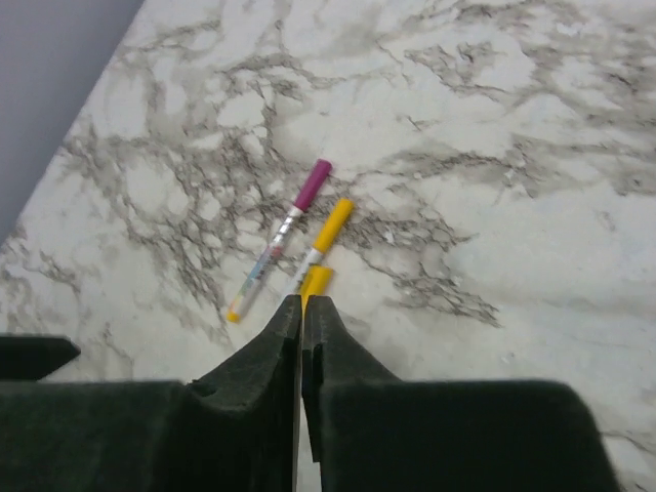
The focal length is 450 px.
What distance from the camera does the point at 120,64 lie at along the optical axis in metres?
0.541

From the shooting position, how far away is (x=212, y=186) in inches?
15.72

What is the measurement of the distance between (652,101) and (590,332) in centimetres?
13.9

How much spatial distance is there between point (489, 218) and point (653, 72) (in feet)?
0.413

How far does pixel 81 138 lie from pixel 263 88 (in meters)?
0.266

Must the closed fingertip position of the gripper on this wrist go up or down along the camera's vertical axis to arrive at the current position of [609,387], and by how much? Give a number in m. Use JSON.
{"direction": "down", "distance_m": 0.052}

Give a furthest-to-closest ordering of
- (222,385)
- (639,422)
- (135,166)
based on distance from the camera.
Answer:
(135,166), (639,422), (222,385)

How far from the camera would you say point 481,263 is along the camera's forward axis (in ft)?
0.887

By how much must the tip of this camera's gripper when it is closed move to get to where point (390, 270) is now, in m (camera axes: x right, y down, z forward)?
(0.048, -0.003, 0.147)

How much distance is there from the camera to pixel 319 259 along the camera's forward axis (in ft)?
1.048

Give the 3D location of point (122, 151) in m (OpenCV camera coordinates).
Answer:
(-0.223, -0.103, 0.481)

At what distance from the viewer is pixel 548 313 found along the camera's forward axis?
245mm

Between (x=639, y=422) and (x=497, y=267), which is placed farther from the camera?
(x=497, y=267)

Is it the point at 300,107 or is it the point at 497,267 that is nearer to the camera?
the point at 497,267

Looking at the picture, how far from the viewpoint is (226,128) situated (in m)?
0.415

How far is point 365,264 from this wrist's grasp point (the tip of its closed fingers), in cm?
16.0

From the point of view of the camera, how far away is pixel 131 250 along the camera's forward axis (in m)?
0.423

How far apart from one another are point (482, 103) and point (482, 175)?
0.181 feet

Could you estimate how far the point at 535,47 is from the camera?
0.298 m

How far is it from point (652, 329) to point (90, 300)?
446 millimetres

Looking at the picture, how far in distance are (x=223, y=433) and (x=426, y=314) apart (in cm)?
24.2

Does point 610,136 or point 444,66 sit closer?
point 610,136

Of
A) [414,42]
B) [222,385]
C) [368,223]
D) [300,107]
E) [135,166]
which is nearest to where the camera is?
[222,385]

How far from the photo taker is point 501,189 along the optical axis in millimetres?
279

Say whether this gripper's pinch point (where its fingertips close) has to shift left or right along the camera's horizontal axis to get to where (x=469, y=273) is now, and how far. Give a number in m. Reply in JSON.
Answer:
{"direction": "right", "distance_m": 0.094}

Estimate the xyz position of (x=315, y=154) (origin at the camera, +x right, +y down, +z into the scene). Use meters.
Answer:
(-0.010, -0.073, 0.356)

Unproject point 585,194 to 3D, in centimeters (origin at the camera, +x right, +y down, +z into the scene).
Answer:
(14.9, -3.0, 25.5)
